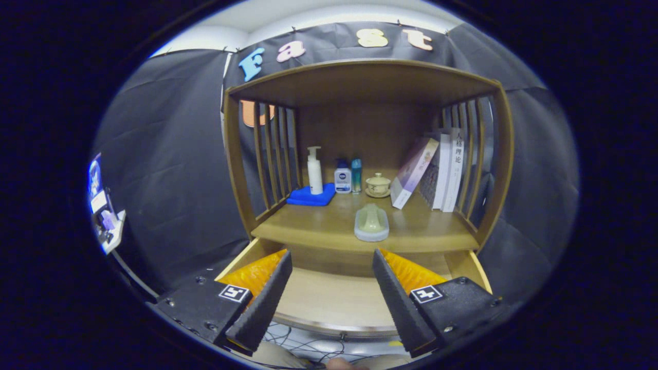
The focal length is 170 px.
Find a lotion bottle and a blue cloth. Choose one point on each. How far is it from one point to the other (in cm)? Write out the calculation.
Lotion bottle: pixel (314, 163), depth: about 53.9 cm
Blue cloth: pixel (302, 198), depth: about 51.8 cm
Gap in the image plane: about 13.5 cm
Depth gap = 53.9 - 51.8 = 2.1 cm
Distance = sqrt(gap in the image plane^2 + depth gap^2) = sqrt(13.5^2 + 2.1^2) = 13.7 cm
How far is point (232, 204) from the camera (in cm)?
104.0
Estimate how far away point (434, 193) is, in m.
0.404
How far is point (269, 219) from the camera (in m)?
0.418
